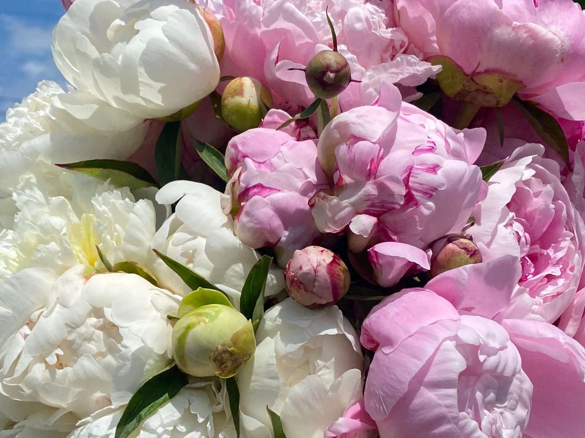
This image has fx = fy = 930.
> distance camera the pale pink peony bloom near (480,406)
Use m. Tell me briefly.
Somewhere near 0.363 metres.
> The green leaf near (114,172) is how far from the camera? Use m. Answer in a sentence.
The green leaf near (114,172) sits about 0.454 metres away.
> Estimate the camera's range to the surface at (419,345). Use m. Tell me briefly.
0.358 metres from the camera.
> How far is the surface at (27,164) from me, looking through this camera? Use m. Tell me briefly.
Roughly 0.469 metres.
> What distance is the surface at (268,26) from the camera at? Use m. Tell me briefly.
Around 0.431 metres.
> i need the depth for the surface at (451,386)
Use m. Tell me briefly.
Depth: 0.354 metres.
